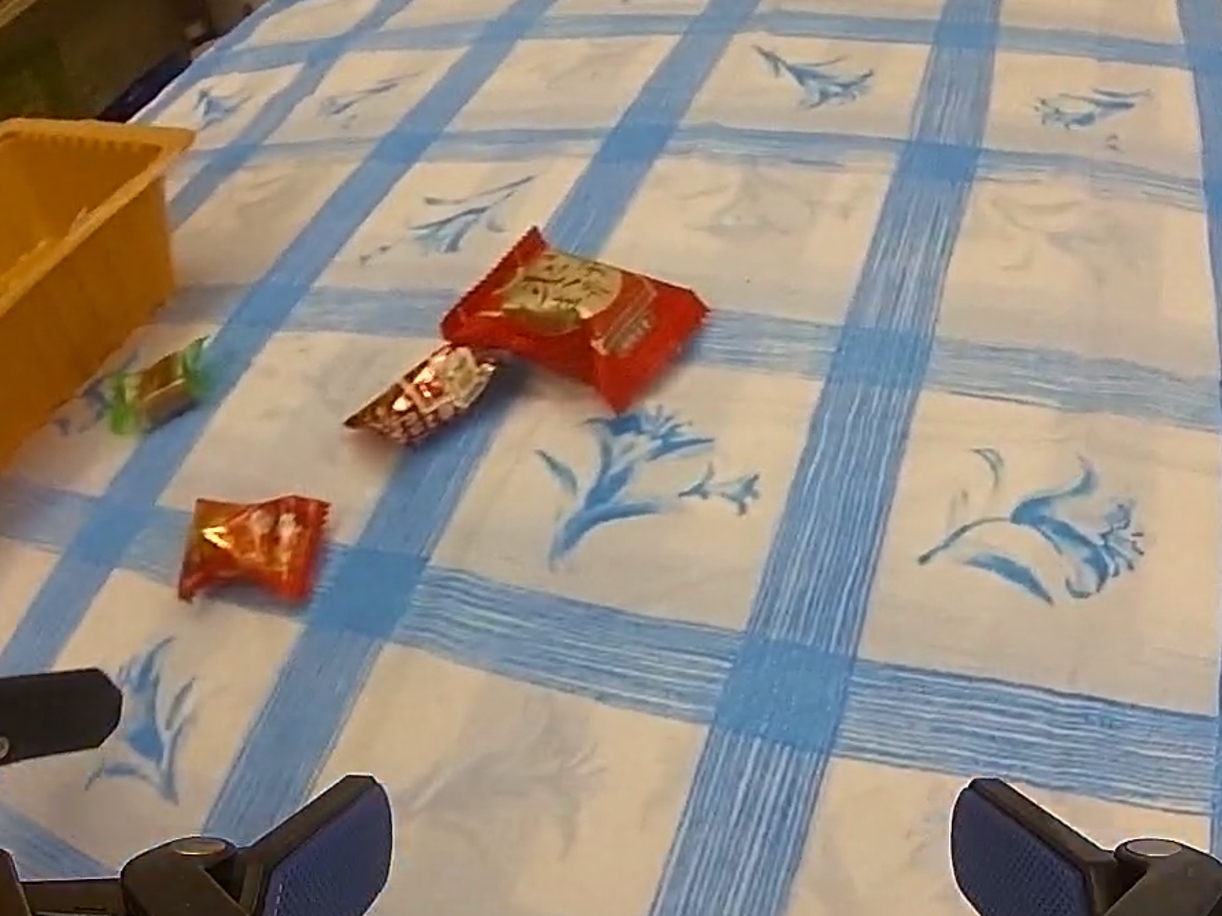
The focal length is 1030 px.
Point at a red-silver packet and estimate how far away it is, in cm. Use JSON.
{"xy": [421, 398], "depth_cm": 30.1}
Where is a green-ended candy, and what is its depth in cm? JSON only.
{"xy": [162, 383], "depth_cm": 33.9}
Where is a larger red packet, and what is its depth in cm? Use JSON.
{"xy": [578, 313], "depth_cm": 29.0}
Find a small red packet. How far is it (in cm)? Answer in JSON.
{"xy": [255, 543], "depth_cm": 28.0}
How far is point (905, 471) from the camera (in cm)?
27.1
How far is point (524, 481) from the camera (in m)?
0.291
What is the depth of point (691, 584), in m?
0.262
